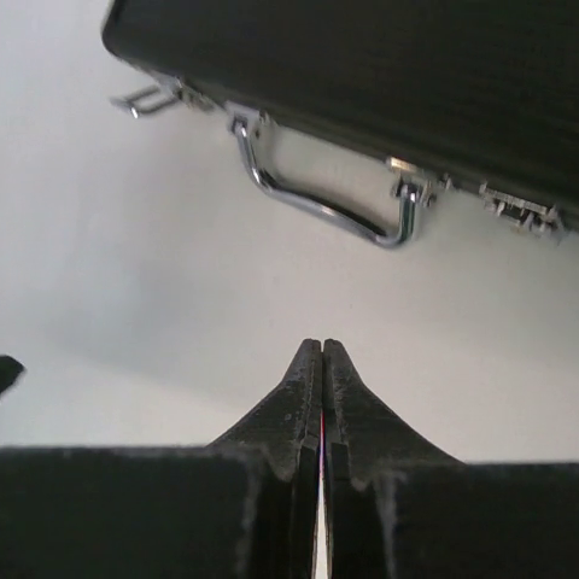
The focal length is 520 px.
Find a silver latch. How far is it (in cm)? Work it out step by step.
Position in the image: (536, 220)
Edges: (483, 201), (563, 228)
Apparent size = √((563 − 483)² + (228 − 201)²) = 84 px
True size ≈ 2.8 cm
Distance = focal length × true size / apparent size = 520 × 2.8 / 84 = 17.3 cm
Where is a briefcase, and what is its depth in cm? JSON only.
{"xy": [567, 109], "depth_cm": 15.4}
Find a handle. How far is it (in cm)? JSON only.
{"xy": [411, 192], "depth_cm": 21.4}
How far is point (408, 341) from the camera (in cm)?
23.8
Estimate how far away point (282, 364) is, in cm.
27.2
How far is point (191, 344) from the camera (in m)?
0.307
